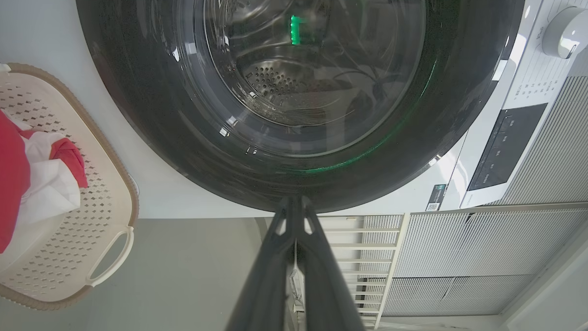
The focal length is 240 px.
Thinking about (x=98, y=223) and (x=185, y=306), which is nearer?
(x=98, y=223)

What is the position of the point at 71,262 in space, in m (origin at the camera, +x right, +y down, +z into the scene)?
(-0.364, 0.159, 0.377)

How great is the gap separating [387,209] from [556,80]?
32.5 centimetres

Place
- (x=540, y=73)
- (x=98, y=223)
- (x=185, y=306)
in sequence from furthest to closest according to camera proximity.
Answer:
1. (x=185, y=306)
2. (x=98, y=223)
3. (x=540, y=73)

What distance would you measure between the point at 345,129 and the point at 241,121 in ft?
0.570

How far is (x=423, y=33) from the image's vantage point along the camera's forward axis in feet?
0.977

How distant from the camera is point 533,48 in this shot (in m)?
0.294

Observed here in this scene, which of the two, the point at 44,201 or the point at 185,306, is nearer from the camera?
the point at 44,201

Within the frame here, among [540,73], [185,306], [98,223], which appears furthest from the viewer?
[185,306]

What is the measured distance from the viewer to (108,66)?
1.009 feet

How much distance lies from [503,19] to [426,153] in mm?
179

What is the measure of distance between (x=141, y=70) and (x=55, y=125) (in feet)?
0.639

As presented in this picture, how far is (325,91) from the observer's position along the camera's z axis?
382 mm

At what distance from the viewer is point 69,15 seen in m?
0.301

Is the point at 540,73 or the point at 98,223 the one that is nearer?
the point at 540,73

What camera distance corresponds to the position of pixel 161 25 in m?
0.292

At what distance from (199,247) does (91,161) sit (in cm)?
67.8

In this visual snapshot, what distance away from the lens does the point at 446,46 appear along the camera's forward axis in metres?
0.293

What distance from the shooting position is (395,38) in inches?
12.61

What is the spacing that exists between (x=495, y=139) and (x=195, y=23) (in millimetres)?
492

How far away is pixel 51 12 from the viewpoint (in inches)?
11.72

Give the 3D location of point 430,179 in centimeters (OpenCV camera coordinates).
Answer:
(24.3, 2.4, 42.6)

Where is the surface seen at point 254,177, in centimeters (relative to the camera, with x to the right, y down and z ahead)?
(-6.5, 1.9, 39.9)
